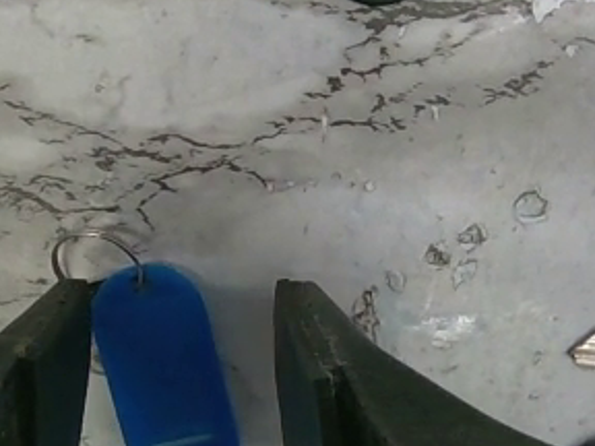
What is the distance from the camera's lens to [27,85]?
0.482ft

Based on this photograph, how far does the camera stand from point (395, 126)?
0.489 feet

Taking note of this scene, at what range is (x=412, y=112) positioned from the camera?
148 mm

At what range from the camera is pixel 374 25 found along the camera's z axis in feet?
0.475

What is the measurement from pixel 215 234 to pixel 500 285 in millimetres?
54

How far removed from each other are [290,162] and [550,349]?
0.199ft

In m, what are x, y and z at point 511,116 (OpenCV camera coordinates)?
(0.038, -0.019, 0.149)

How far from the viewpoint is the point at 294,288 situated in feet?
0.454

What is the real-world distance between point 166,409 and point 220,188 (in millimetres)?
42

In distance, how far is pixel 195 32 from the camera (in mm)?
145

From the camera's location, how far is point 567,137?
0.490 feet

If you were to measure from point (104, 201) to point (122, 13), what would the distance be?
35mm

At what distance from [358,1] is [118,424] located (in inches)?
3.71

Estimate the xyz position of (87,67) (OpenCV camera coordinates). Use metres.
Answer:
(-0.039, -0.029, 0.146)

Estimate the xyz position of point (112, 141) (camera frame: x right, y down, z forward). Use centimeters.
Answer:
(-3.5, -1.5, 14.9)

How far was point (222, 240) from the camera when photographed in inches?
6.06

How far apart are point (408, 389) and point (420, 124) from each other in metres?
0.066

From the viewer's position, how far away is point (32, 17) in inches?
5.67
